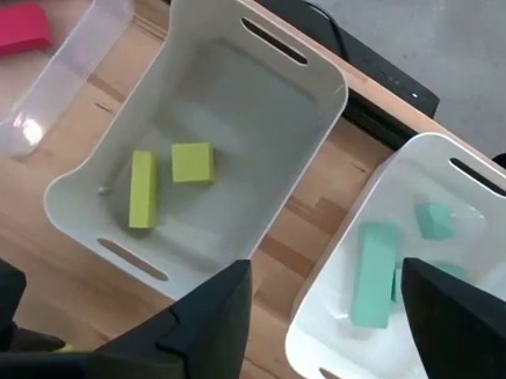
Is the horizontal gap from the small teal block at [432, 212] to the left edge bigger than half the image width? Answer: yes
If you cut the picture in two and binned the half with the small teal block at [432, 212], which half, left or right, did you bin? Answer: right
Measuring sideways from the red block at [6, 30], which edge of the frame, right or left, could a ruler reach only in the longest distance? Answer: right
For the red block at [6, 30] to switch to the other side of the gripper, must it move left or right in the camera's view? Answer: right
